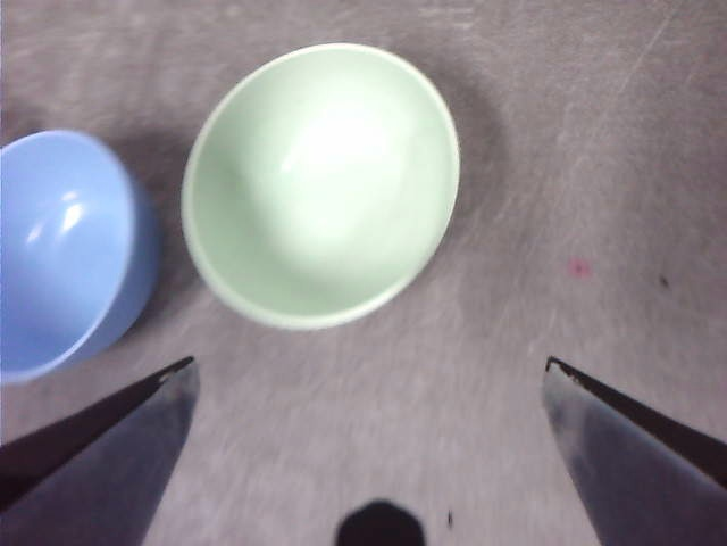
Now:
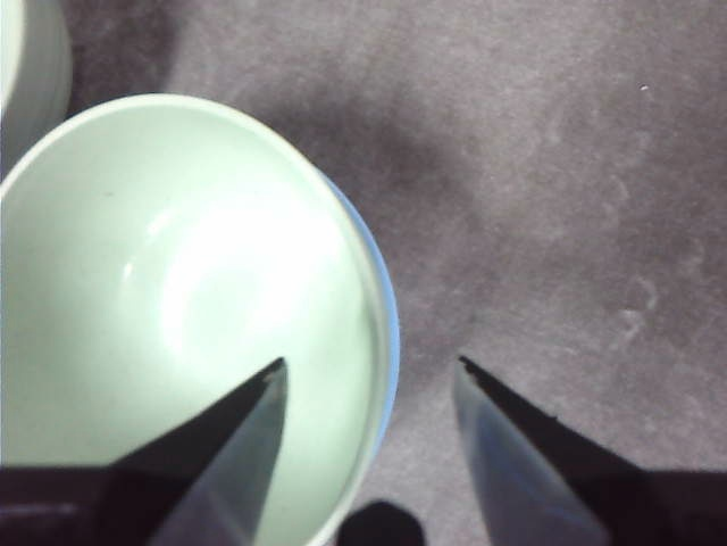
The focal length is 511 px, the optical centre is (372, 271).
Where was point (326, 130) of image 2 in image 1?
[123, 144]
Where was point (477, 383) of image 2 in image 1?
on the gripper
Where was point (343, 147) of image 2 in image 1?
[134, 149]
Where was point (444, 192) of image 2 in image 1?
[192, 149]
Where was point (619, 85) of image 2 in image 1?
[265, 56]
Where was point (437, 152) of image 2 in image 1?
[183, 130]
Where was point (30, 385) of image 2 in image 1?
out of view
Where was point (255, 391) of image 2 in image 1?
on the gripper
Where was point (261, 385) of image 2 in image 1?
on the gripper
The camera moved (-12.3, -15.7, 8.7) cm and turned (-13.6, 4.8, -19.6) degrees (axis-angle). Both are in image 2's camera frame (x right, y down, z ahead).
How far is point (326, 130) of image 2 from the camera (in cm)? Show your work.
Match in image 1: (123, 144)
Lens distortion: small
Without the rotation = (123, 144) rotated by (13.6, -4.8, 19.6) degrees = (125, -104)
Disparity in y = -104 − 130 = -234 px
Pixels from centre = -104 − 271 = -375 px
Depth = (focal length × move down − pixels from centre × move ahead) ÷ disparity = (511 × (-15.7) − (-375) × 8.7) ÷ (-234) = (-8022.7 − (-3262.5)) ÷ (-234) = -4760.2 ÷ (-234) = 20.3 cm
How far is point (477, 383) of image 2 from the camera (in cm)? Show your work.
Match in image 1: it moves with the camera, so can't triangulate
Depth by eye ≈ 11.4 cm
